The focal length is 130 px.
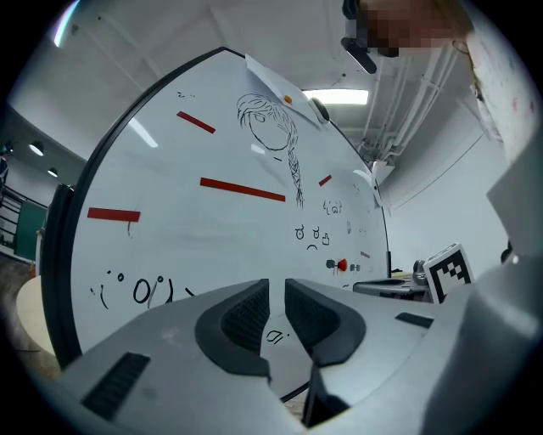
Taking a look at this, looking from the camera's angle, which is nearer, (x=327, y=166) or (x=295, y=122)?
(x=295, y=122)

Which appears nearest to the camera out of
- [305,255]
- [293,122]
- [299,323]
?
[299,323]

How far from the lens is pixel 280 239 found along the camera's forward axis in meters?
0.188

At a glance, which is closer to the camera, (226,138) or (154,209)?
(154,209)

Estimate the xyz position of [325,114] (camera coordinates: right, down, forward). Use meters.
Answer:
(0.199, -0.393, 0.393)

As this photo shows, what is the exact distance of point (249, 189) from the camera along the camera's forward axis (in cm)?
17.4

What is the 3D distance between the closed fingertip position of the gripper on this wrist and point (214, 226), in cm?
9.1

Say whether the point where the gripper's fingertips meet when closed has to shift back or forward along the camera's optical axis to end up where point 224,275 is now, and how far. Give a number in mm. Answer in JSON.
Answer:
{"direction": "forward", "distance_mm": 22}

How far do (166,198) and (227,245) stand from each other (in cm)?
8.6

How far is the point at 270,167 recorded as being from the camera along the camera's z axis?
206 millimetres

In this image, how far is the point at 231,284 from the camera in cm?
13.4

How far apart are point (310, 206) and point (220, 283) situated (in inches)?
7.86

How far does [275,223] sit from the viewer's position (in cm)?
18.8

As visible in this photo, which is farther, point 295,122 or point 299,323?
point 295,122

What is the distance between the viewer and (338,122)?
1.982m

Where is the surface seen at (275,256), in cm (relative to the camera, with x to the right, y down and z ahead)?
(0.3, 5.5, 17.6)

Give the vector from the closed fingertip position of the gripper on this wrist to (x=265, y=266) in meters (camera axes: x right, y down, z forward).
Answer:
(-0.018, 0.012, 0.055)

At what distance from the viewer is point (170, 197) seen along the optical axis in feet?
0.379

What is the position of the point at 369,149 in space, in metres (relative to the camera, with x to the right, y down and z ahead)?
(2.101, -1.486, 2.220)

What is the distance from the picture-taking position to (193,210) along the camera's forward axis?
12.8cm

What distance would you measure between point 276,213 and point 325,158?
10.43 inches

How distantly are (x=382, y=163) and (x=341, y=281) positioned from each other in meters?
3.061

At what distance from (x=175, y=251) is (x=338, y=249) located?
30.4cm

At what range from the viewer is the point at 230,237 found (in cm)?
14.6

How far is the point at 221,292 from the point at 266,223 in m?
0.113

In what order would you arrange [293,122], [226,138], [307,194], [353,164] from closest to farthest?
[226,138]
[307,194]
[293,122]
[353,164]

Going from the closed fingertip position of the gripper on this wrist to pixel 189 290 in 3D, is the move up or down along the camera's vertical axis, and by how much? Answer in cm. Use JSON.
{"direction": "down", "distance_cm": 2.3}
